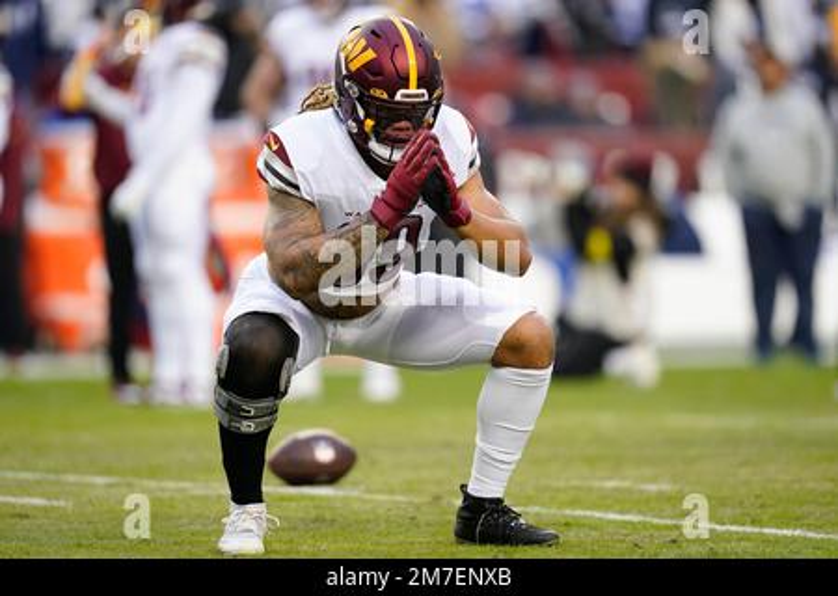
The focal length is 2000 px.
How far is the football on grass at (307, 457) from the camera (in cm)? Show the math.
Opposite edges: (268, 459), (357, 459)
Real size ≈ 35.3 cm
Size in the image = 357 - 268 = 89 px
Distance from the camera = focal length * real size / size in the image = 2000 * 35.3 / 89 = 793.3 cm
